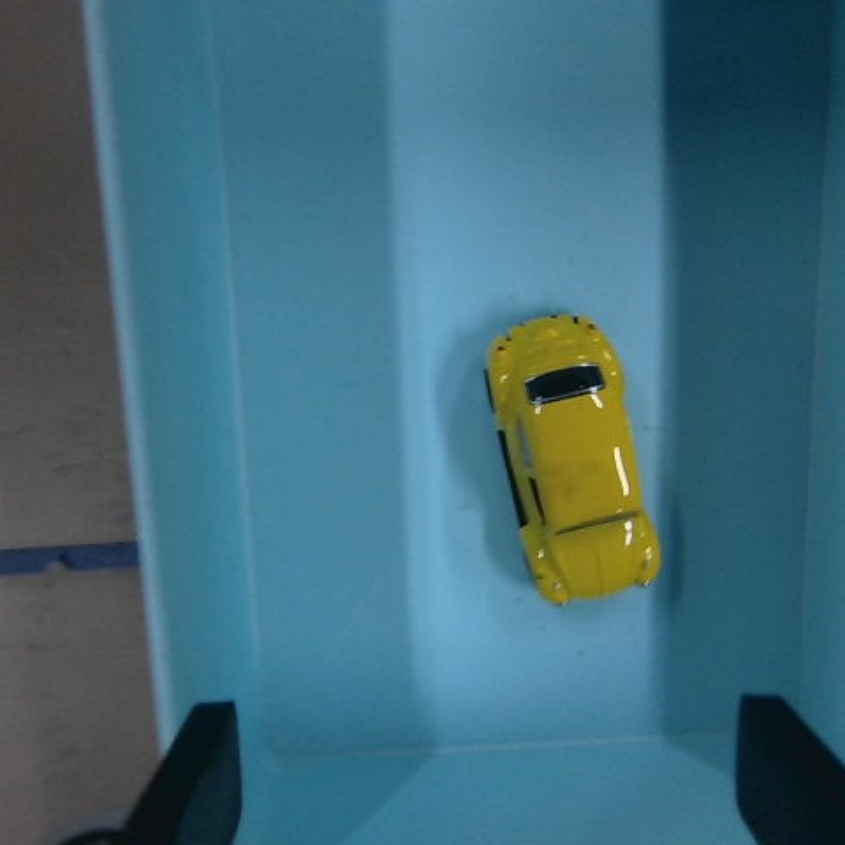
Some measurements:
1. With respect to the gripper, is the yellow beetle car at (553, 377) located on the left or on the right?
right
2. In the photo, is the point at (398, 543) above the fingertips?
yes
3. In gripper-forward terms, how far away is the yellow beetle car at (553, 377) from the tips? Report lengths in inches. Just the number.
4.6
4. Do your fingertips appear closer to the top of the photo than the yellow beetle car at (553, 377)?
no
